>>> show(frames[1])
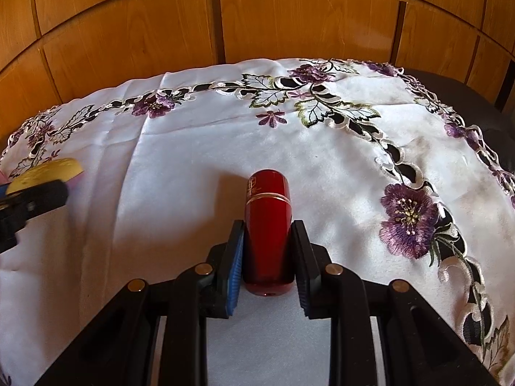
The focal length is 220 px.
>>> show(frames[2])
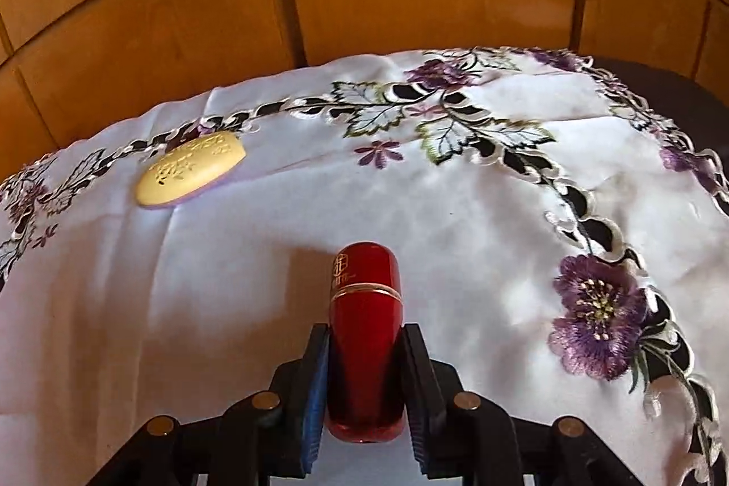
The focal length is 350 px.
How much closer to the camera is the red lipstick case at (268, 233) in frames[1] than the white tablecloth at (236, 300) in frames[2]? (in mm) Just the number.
42

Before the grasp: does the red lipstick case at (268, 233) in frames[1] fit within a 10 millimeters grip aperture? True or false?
False

